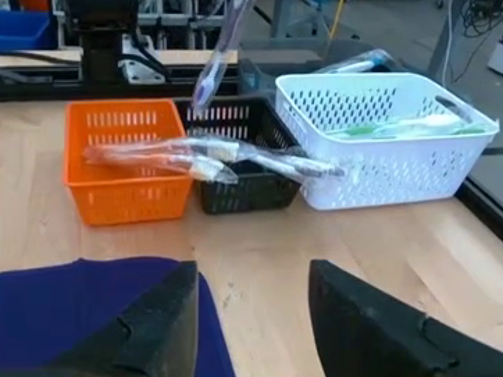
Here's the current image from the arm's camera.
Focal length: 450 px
Q: Down or up in the picture: which way must the orange basket @ <124, 194> go to end up at the black basket @ <241, 117>?
A: up
Q: Is the width of the white basket @ <410, 170> larger than 3 inches?
A: yes
Q: In terms of the image's left and right, which way does the black basket @ <241, 117> go to reach the white basket @ <410, 170>?
A: right
Q: Going by the photo, to move the black basket @ <241, 117> to where the orange basket @ <124, 194> is, would you go right or left?
A: left
